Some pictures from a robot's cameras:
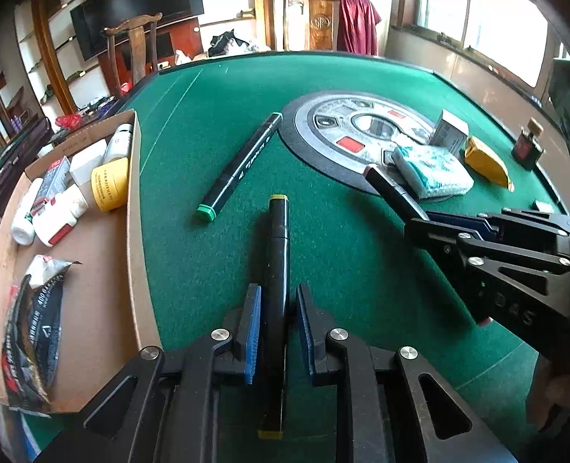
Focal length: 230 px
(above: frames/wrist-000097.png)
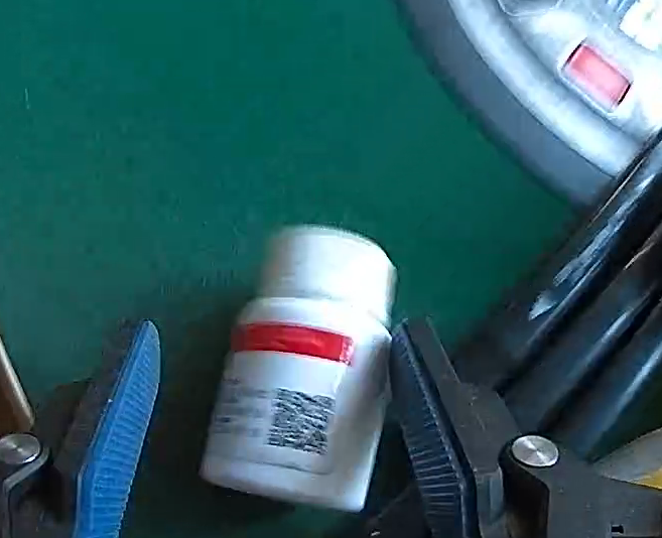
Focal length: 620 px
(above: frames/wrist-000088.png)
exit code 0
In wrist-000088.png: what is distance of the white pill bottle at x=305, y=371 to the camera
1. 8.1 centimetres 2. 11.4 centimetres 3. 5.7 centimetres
2
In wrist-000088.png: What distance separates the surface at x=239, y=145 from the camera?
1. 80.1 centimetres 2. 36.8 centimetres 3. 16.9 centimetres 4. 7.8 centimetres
3
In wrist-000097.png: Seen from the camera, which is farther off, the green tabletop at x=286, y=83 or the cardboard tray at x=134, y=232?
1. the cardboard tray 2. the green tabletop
2
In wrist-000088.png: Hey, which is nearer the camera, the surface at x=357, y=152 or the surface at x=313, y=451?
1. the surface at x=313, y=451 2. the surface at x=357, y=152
1
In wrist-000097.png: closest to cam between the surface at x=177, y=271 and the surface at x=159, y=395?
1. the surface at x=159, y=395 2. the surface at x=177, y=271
1
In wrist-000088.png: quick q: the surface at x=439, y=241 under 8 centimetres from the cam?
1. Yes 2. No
2
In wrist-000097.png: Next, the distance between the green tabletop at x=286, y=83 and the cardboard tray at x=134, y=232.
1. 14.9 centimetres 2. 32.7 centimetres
2
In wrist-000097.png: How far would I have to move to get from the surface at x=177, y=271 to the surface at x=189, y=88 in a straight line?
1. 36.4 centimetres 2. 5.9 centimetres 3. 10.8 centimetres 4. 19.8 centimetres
1
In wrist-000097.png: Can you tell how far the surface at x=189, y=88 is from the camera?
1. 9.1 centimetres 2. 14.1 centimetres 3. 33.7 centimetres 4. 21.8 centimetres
3
